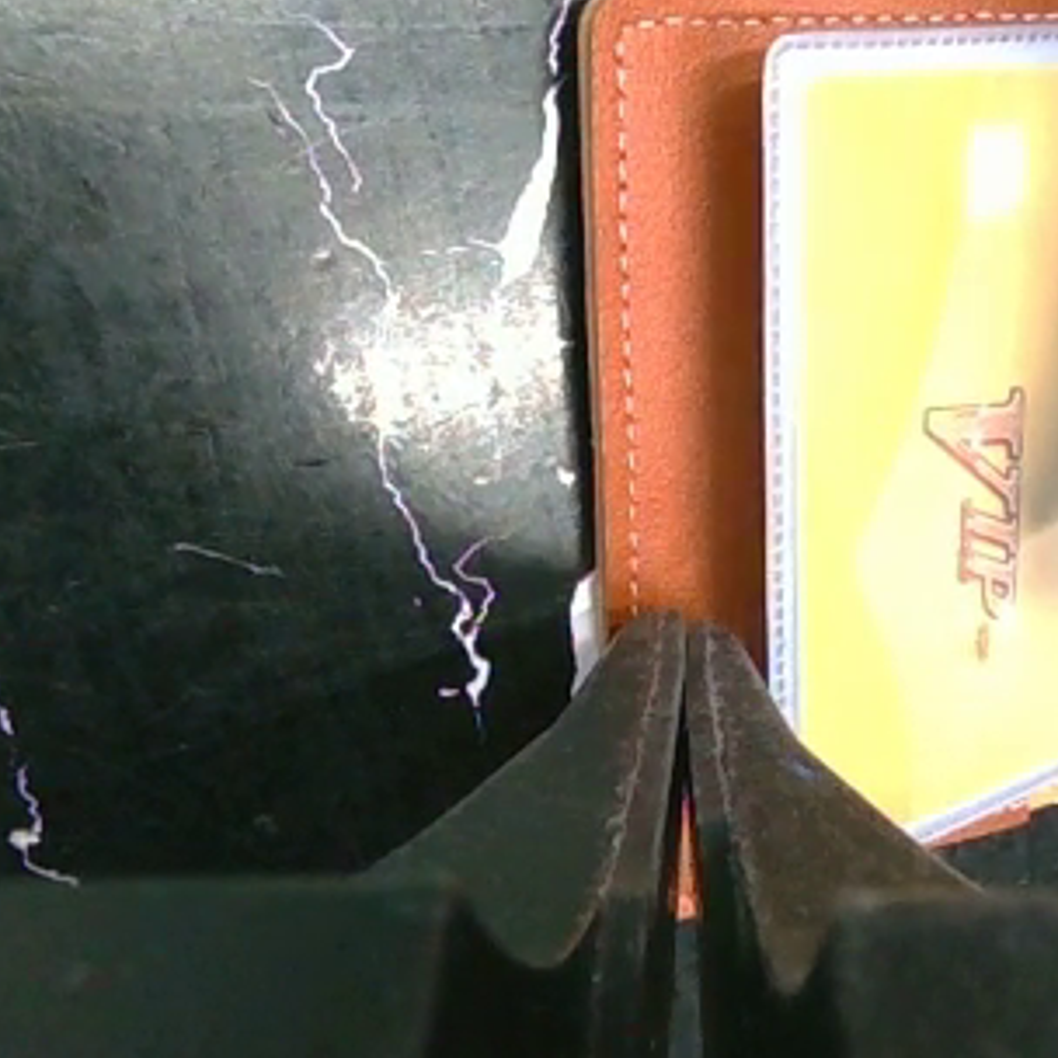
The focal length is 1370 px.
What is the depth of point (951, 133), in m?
0.140
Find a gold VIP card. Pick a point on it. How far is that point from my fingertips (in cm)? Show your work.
Where the fingertips would meet: pixel (681, 658), depth ≈ 14.9 cm
Gold VIP card: pixel (958, 203), depth ≈ 14.3 cm
Ahead = object depth - fingertip depth = 14.3 - 14.9 = -0.6 cm
Right of the fingertips ≈ 2.9 cm
Down from the fingertips ≈ -4.8 cm
Distance = √(ahead² + right² + down²) = √((-0.6)² + 2.9² + (-4.8)²) = 5.6 cm
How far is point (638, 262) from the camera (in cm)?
13.7
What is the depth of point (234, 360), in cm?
12.6
